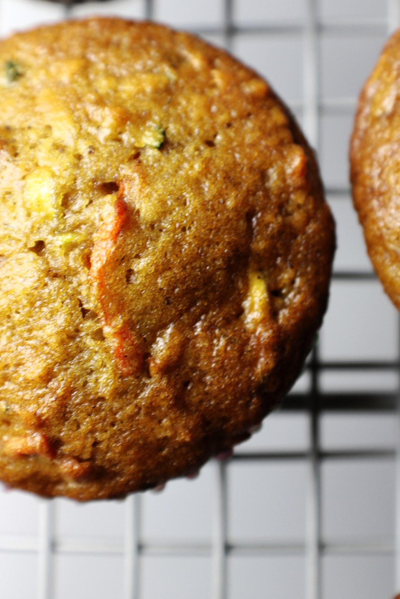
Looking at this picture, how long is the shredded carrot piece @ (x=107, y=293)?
It's about 1.1 inches long.
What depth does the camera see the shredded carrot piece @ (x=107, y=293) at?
That's 4.8 inches.
